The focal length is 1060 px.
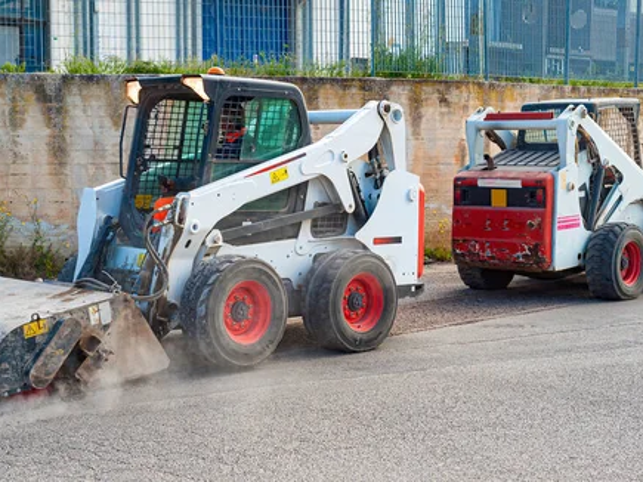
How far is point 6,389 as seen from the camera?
628cm

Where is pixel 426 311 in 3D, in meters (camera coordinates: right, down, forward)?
(1.00, 0.67, 10.17)

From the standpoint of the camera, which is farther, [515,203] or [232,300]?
[515,203]

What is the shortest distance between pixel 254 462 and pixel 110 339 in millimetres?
1665

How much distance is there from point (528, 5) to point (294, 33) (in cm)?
384

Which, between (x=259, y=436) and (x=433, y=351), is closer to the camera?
(x=259, y=436)

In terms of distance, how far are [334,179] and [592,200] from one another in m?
3.68

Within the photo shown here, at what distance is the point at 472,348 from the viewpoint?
842 cm

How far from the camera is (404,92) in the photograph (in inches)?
548

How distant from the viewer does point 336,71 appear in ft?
46.4

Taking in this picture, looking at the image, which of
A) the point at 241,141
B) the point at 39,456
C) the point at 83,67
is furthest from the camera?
the point at 83,67

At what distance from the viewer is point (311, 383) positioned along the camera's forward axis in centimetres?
719

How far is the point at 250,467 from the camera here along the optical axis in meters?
5.44

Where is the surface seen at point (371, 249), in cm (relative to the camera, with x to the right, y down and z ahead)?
(41, 7, 863)

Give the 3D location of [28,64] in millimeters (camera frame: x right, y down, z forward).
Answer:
(-3555, -2146, 12845)

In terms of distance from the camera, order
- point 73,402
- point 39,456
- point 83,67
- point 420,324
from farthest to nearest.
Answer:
point 83,67 > point 420,324 > point 73,402 > point 39,456

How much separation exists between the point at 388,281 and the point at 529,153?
3486 millimetres

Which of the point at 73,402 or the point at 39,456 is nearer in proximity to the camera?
the point at 39,456

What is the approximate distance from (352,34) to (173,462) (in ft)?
32.3

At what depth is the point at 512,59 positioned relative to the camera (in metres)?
15.5

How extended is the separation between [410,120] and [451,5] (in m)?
2.38

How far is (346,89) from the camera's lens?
44.3 feet

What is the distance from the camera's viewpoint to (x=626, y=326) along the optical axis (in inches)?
369
